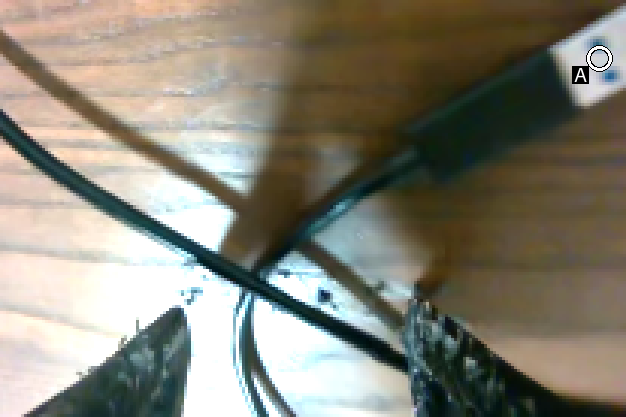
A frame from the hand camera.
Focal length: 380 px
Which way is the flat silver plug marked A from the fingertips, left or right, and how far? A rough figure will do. 6 cm to the right.
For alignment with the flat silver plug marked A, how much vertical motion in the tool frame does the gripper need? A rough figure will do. 7 cm up.
